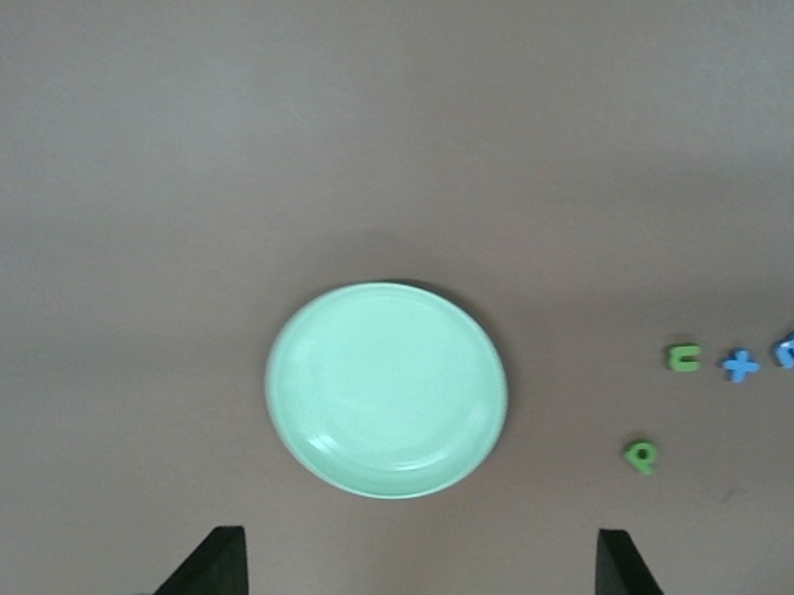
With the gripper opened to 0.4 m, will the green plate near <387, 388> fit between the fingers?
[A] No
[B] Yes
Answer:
B
